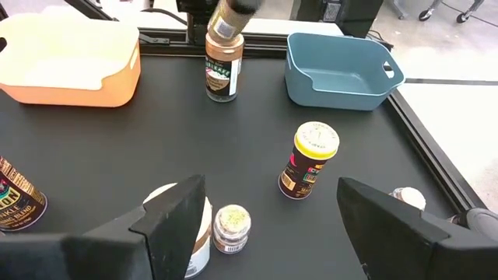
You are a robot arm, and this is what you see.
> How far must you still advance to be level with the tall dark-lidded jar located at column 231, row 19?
26.3 centimeters more.
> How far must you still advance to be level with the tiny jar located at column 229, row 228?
11.1 centimeters more.
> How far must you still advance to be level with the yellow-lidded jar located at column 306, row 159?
16.0 centimeters more.
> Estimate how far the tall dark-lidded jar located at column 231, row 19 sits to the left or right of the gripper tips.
Maybe 3.5 centimeters left.
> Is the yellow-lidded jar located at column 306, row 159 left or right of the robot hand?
Right for the yellow-lidded jar located at column 306, row 159.
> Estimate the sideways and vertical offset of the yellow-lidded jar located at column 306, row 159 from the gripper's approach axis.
Move the gripper 5.3 centimeters right and 6.2 centimeters down.
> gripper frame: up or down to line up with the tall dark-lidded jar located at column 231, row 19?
Shift up.
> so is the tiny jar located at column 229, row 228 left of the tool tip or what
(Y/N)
Y
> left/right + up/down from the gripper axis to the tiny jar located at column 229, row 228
The in-plane displacement from the gripper axis to the tiny jar located at column 229, row 228 amounts to 3.1 centimeters left and 11.7 centimeters down.
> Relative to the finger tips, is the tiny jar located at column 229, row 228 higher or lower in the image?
The tiny jar located at column 229, row 228 is lower in the image.
